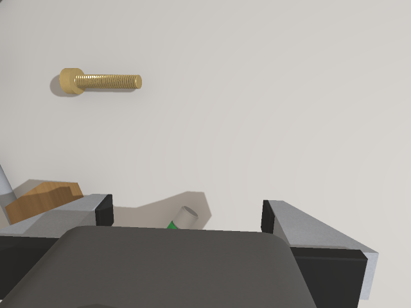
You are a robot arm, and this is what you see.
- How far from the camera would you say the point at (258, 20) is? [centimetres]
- ~19.6 cm
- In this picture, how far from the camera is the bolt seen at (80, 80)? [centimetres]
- ~20.7 cm
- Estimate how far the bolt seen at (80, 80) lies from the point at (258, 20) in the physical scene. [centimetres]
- ~13.3 cm
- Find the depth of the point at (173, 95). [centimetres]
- ~20.4 cm
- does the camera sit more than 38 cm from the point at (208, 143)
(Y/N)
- N
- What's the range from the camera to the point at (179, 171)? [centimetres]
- ~19.6 cm
